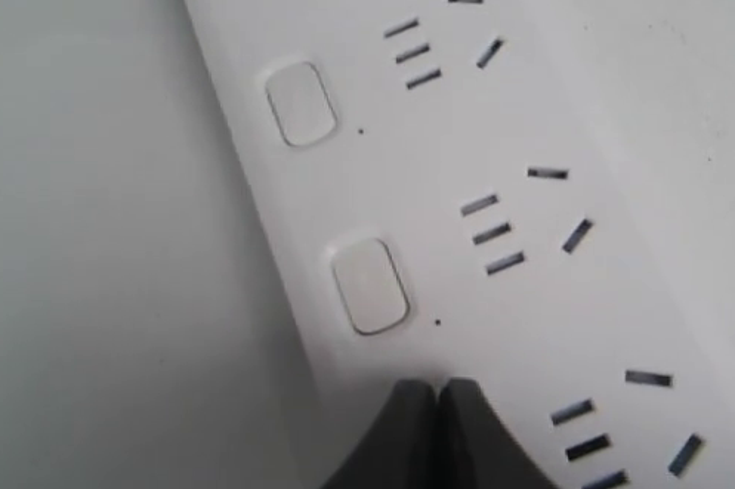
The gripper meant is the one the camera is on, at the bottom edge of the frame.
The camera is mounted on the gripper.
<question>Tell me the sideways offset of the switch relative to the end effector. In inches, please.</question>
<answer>That's 0.4 inches to the left.</answer>
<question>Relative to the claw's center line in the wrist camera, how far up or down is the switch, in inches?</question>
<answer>It's 1.1 inches up.</answer>
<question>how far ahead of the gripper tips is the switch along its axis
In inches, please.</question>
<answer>Close to 0.7 inches.</answer>
